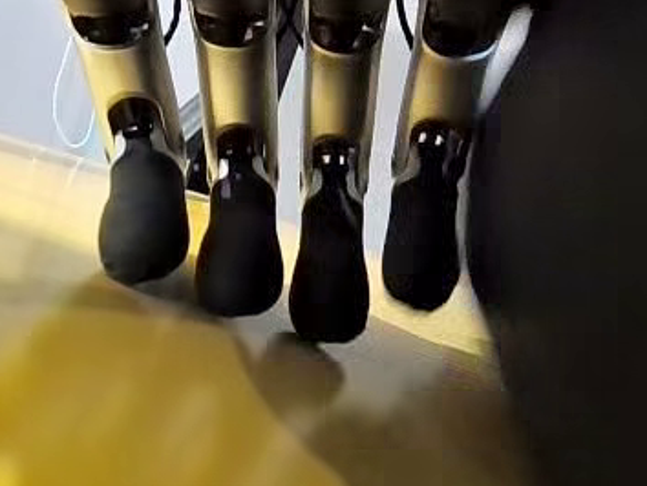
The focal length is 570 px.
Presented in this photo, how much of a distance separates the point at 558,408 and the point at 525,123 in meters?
0.05

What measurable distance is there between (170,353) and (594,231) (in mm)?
71

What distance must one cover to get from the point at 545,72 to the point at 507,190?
0.02m

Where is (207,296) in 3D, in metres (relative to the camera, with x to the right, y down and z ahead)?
(-0.024, 0.011, 0.117)

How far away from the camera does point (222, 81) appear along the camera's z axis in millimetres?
122

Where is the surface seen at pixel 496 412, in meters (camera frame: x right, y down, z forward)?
(0.036, 0.035, 0.121)

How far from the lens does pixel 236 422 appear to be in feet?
0.28

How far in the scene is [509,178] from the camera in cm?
11.0

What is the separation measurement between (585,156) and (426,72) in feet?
0.12

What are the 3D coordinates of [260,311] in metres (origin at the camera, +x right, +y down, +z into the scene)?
(-0.014, 0.015, 0.124)

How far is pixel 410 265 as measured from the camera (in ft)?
0.40

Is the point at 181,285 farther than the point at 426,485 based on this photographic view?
Yes

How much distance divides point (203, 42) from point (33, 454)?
0.09 metres

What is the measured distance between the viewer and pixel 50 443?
0.229 feet

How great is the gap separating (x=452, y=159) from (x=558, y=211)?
3.0 cm

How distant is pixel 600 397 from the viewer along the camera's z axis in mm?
85

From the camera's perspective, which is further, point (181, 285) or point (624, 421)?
point (181, 285)

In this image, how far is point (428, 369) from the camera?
0.13m

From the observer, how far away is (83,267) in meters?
0.13

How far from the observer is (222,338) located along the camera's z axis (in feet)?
0.37
